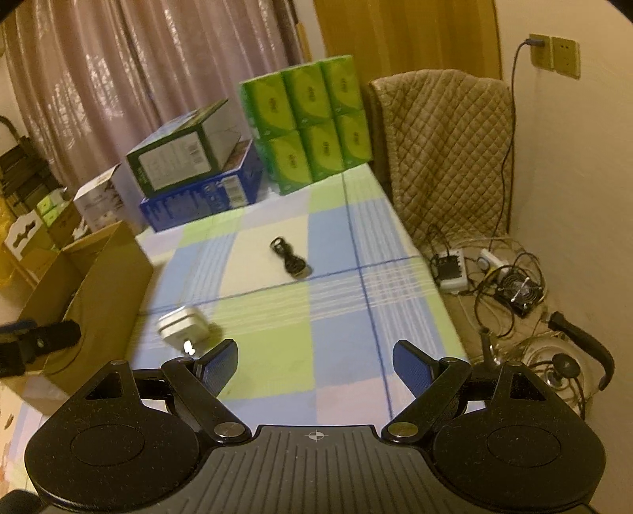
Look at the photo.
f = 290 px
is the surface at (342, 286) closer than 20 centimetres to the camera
No

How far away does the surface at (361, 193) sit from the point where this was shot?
57.7 centimetres

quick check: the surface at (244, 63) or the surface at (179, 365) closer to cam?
The surface at (179, 365)

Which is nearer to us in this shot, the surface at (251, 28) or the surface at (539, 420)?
The surface at (539, 420)

